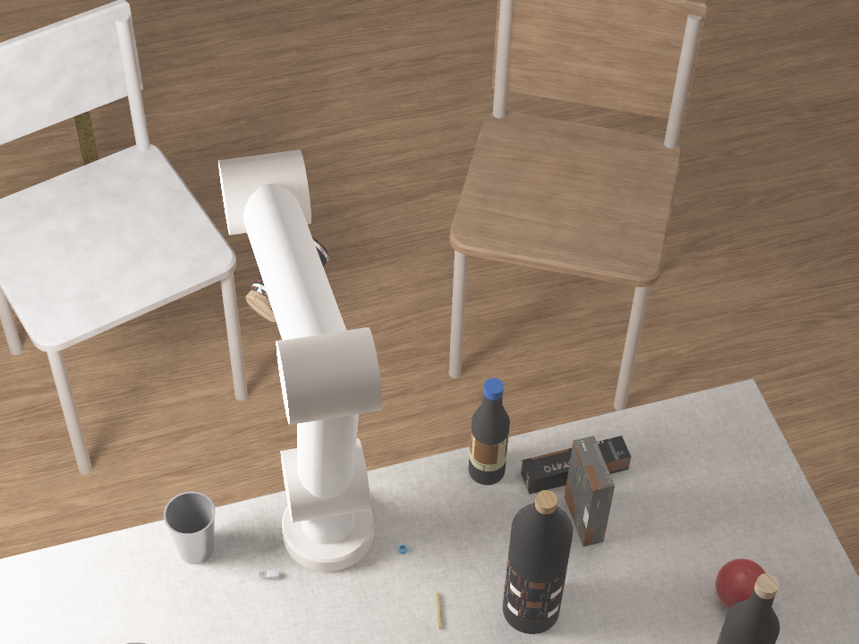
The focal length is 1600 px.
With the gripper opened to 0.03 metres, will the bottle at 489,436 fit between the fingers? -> No.
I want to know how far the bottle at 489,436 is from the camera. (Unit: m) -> About 2.5 metres.
